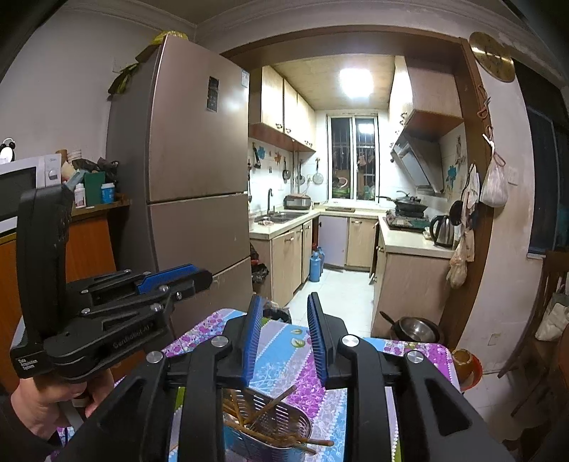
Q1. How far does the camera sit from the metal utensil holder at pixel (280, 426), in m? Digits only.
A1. 0.26

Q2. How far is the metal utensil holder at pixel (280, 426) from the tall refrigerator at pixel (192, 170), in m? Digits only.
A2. 0.83

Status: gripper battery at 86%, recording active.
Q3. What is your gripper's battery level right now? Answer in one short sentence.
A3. My gripper's battery is at 86%.

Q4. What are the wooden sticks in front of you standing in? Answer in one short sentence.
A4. The wooden sticks are in a dark holder with slotted sides.

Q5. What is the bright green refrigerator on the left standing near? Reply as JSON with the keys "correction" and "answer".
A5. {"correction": "The refrigerator is grey-brown, not bright green.", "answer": "It stands beside the opening to the kitchen."}

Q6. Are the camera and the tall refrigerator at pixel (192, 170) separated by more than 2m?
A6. no

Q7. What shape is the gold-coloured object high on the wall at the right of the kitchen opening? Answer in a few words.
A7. A round disc

